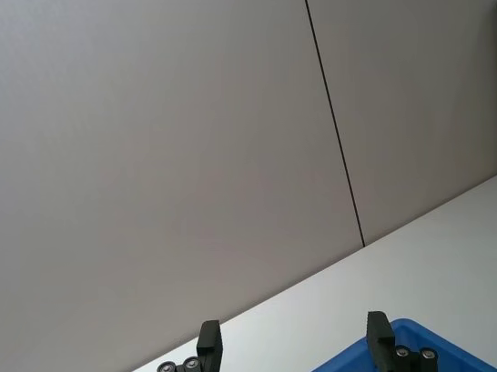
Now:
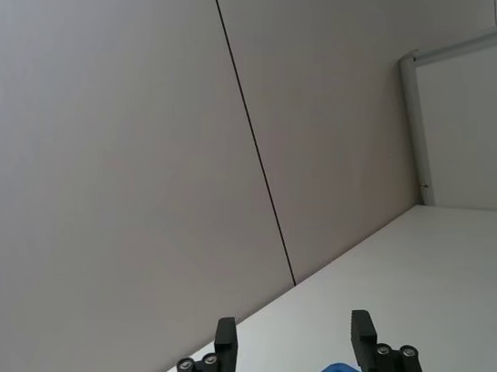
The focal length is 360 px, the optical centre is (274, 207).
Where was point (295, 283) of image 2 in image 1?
[364, 244]
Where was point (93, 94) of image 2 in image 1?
[169, 45]
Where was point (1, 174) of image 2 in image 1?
[90, 123]
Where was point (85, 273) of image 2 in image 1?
[161, 219]
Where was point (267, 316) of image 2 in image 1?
[333, 274]
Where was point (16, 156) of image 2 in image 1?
[102, 107]
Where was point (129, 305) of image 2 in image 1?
[201, 252]
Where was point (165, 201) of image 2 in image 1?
[235, 154]
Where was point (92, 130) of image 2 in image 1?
[168, 82]
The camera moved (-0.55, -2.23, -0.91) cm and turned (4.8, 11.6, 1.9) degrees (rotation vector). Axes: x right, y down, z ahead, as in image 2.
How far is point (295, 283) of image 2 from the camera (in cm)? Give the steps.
Same point in image 1: (364, 244)
Lens distortion: small
With the camera's turn undone = (364, 244) rotated by (-4.8, -11.6, -1.9) degrees = (292, 272)
Shift in y = 272 - 283 = -11 px
Pixels from centre = 272 - 207 = 65 px
Depth = (focal length × move down - pixels from centre × move ahead) / shift = (360 × (-2.23) - 65 × (-0.91)) / (-11) = (-802.8 - (-59.15)) / (-11) = -743.65 / (-11) = 67.6 cm
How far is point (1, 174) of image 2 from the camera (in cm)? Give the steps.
Same point in image 1: (90, 123)
Lens distortion: small
With the camera's turn undone = (90, 123) rotated by (-4.8, -11.6, -1.9) degrees = (-13, 153)
Shift in y = 153 - 174 = -21 px
Pixels from centre = 153 - 207 = -54 px
Depth = (focal length × move down - pixels from centre × move ahead) / shift = (360 × (-2.23) - (-54) × (-0.91)) / (-21) = (-802.8 - 49.14) / (-21) = -851.94 / (-21) = 40.6 cm
